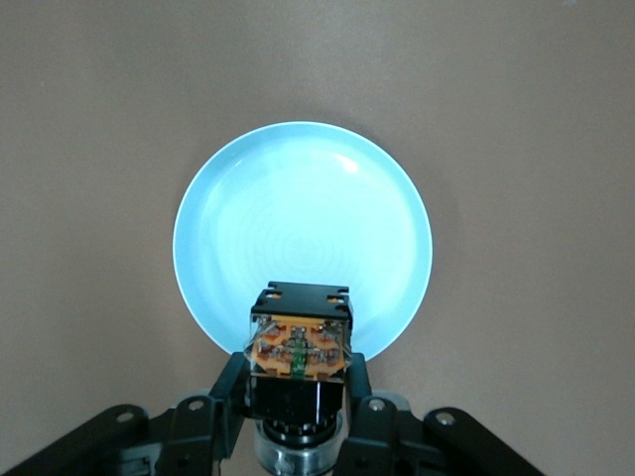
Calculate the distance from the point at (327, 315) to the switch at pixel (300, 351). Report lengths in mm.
16mm
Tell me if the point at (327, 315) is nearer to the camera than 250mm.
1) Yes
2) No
1)
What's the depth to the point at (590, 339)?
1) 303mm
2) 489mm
1)
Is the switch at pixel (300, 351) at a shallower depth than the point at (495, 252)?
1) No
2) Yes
2)
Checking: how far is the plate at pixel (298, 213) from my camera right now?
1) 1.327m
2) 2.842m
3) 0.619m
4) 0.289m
4)
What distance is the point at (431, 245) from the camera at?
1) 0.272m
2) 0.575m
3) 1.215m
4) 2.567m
1)
